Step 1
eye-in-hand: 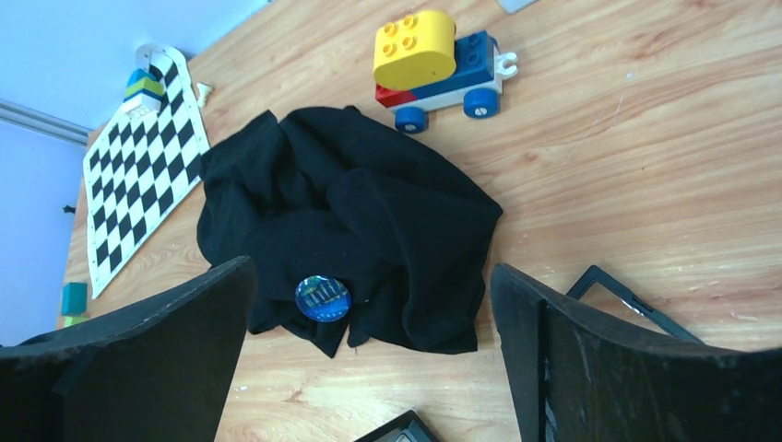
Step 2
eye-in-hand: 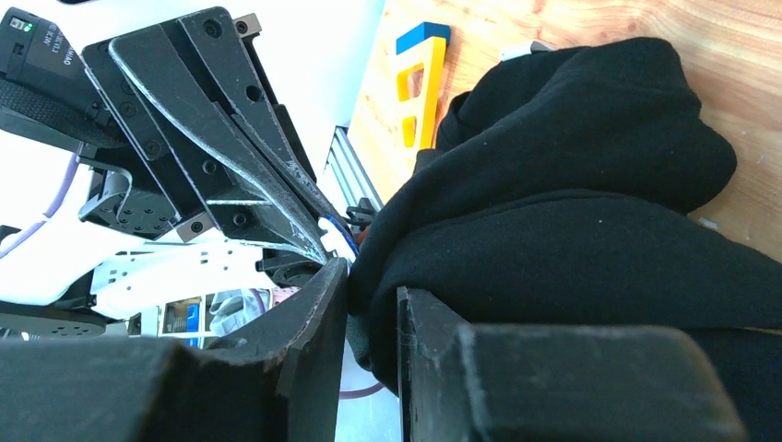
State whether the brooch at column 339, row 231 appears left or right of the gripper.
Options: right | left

left

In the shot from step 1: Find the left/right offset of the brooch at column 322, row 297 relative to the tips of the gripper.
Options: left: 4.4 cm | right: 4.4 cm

left: 4.4 cm

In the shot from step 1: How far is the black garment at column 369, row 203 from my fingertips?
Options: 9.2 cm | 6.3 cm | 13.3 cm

13.3 cm

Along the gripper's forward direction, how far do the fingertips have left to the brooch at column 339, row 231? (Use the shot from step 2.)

1.0 cm

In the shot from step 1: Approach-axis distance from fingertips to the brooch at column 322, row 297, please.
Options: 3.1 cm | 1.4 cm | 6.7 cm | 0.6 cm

6.7 cm

